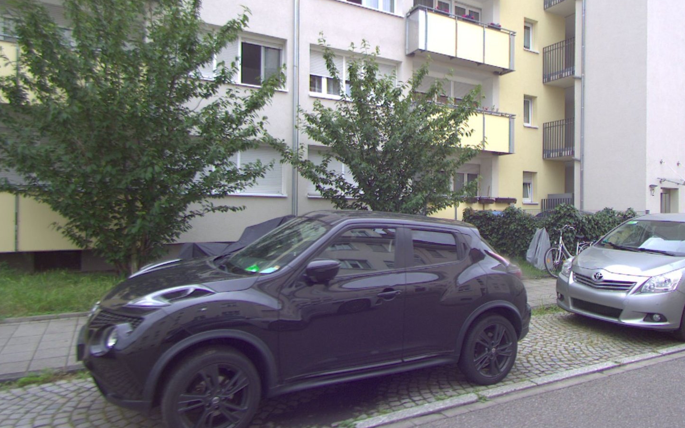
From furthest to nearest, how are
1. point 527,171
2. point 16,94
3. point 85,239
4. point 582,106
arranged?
point 527,171
point 582,106
point 85,239
point 16,94

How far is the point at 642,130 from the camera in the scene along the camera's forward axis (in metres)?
13.6

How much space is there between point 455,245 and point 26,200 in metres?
9.18

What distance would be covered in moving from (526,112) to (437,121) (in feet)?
24.4

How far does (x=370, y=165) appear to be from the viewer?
11737 mm

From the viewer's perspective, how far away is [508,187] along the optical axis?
1657 cm

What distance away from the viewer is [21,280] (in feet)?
23.2

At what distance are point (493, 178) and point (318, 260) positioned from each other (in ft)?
45.4

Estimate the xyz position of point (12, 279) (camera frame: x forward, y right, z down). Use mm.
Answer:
(7035, -4575, 871)

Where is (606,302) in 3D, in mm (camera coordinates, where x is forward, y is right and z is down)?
(5946, 3521, 1129)

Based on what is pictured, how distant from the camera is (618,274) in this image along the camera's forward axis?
230 inches

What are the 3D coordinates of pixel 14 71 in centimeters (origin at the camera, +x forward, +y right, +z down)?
(976, -633, -267)

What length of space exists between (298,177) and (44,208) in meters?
5.75

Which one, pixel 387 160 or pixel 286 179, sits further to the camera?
pixel 286 179

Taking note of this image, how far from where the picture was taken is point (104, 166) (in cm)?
783

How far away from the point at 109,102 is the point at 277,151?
615 centimetres

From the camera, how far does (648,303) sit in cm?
553

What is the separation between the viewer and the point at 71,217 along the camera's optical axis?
8614 mm

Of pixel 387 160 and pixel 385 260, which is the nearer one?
pixel 385 260

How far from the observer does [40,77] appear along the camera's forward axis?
26.7ft

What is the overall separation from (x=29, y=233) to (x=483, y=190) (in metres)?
13.0

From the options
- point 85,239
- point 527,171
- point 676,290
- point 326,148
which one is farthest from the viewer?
point 527,171

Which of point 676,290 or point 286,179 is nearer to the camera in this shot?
point 676,290
